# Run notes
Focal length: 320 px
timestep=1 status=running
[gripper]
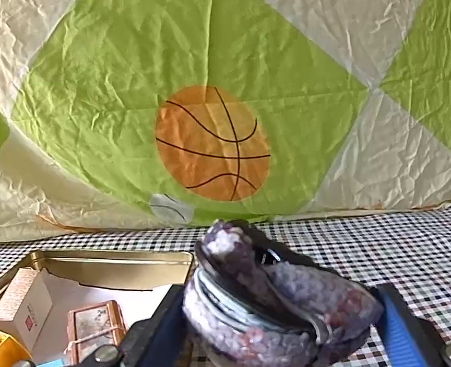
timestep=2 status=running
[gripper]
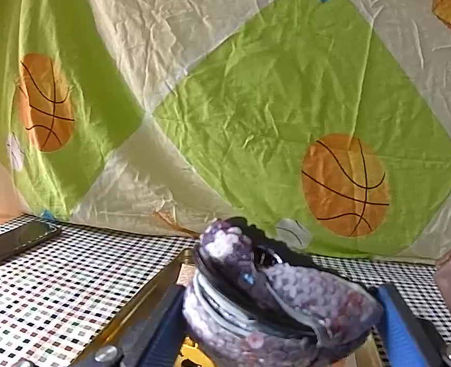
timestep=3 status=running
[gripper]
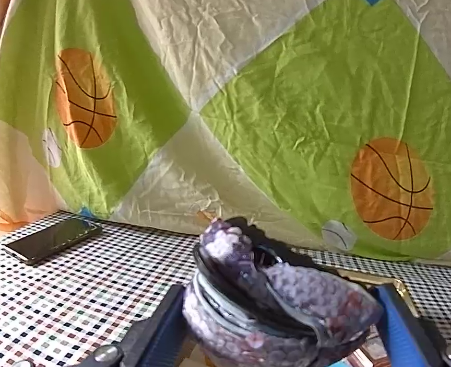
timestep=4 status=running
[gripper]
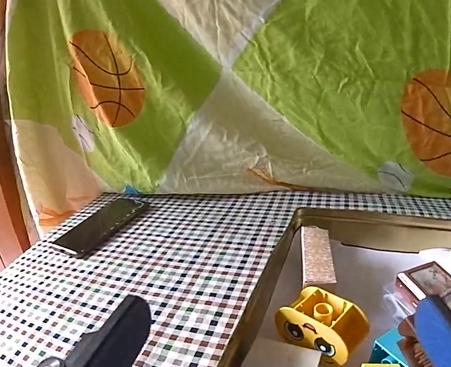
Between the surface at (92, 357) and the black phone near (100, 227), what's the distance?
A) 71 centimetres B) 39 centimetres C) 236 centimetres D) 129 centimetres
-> B
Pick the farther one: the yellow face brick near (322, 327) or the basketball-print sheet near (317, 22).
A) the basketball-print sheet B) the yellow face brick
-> A
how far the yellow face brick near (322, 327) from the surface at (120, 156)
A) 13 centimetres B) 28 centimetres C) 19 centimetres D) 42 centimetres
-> D
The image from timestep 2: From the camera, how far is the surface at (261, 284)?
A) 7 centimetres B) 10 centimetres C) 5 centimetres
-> B
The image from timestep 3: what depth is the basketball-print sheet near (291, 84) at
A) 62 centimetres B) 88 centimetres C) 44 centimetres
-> C
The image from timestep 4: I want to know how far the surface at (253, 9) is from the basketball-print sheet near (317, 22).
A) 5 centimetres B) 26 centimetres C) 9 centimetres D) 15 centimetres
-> C
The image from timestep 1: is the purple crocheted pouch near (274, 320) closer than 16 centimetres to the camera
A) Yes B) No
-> A
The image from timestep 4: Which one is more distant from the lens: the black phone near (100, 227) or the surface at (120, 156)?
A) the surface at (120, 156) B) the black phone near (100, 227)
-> A
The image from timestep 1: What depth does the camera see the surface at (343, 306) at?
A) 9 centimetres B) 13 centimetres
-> A
